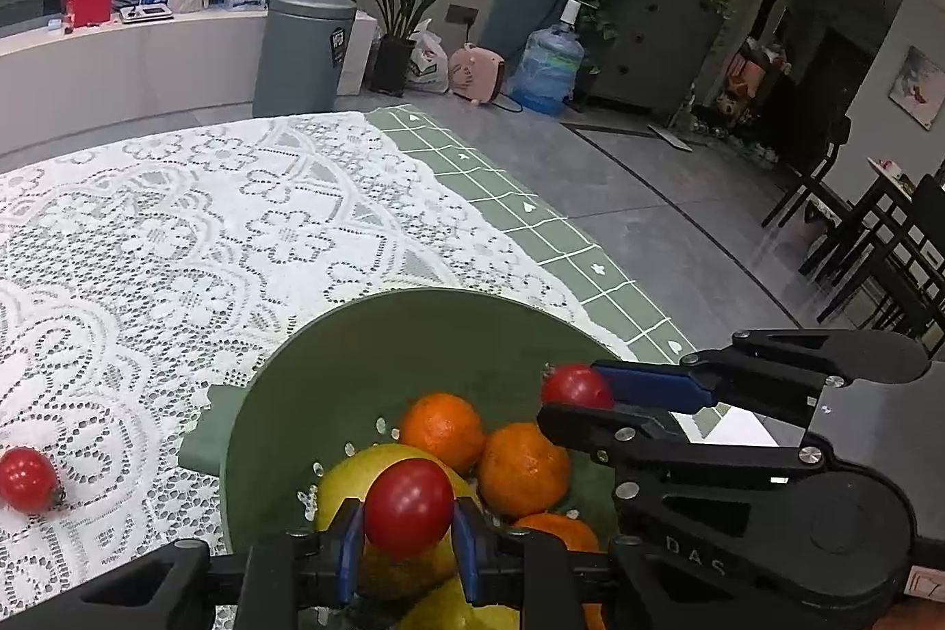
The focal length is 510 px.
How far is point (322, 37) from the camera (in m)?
1.122
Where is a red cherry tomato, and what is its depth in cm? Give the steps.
Location: (408, 501)
Edge pixels: (408, 459), (408, 557)
Apparent size = 557 − 459 = 98 px
Real size ≈ 2.9 cm
Distance = focal length × real size ÷ apparent size = 510 × 2.9 ÷ 98 = 15.1 cm
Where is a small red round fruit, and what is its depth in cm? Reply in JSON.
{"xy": [28, 483], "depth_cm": 17.5}
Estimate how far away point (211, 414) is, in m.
0.156
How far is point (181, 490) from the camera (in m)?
0.219
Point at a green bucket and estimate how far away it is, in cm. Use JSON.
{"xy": [332, 393], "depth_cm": 21.2}
